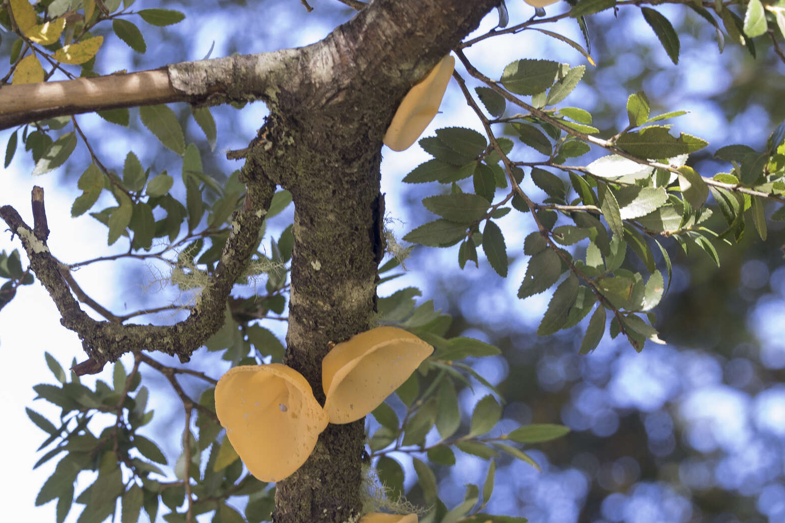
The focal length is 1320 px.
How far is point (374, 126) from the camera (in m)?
0.495
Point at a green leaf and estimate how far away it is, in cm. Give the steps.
Position in the image: (458, 207)
Opposite edges: (422, 204), (486, 210)
Size in pixels = √((486 - 422)² + (210 - 204)²) = 64 px
Physical size ≈ 2.6 cm
Distance = focal length × physical size / size in pixels = 1320 × 2.6 / 64 = 53.6 cm
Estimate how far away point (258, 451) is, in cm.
52.6
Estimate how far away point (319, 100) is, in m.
0.492
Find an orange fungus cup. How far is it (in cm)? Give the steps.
Position in the image: (269, 418)
Opposite edges: (241, 365), (296, 470)
Size in pixels = √((296 - 241)² + (470 - 365)²) = 119 px
Physical size ≈ 4.7 cm
Distance = focal length × physical size / size in pixels = 1320 × 4.7 / 119 = 52.1 cm
